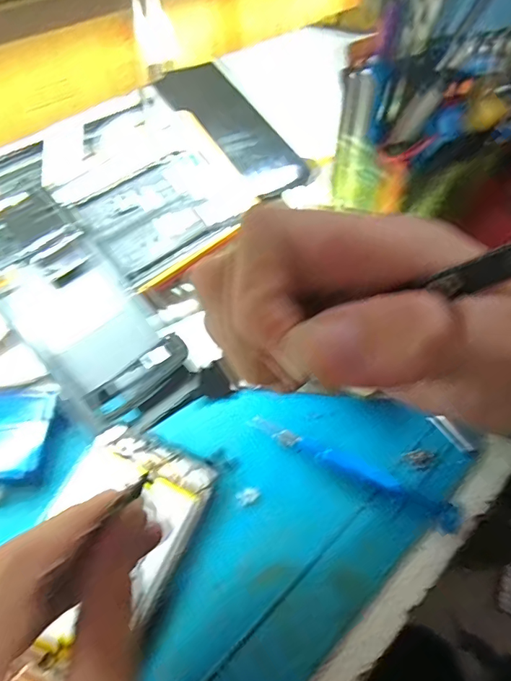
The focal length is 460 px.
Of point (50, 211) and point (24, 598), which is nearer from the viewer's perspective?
point (24, 598)

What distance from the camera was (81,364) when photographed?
0.277 m

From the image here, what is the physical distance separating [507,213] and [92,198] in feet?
0.957

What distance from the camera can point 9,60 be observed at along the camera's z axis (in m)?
0.183

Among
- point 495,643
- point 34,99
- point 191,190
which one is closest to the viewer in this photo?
point 34,99

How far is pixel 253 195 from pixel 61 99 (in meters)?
0.156

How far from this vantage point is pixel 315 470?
0.260 metres

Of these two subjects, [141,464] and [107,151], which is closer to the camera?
[141,464]

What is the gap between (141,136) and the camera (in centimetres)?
34.6

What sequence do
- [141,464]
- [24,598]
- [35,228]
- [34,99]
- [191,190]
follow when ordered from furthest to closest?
[191,190], [35,228], [141,464], [34,99], [24,598]

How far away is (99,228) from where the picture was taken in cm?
30.7

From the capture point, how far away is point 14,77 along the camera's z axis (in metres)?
0.187

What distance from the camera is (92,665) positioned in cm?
13.6

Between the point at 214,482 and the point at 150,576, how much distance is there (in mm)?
56

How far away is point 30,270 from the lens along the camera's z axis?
0.938 feet

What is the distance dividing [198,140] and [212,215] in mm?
60

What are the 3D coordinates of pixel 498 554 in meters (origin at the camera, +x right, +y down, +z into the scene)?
(0.540, 0.476, 1.020)

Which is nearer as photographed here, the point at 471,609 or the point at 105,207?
the point at 105,207

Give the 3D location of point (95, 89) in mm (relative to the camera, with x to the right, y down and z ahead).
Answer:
(-73, -115, 211)

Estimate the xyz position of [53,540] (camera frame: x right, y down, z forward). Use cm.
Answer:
(-6.2, 6.2, 14.2)

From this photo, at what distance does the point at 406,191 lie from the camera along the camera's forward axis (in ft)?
0.904

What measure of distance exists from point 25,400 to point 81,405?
0.100ft

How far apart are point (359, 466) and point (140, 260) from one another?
19.1cm
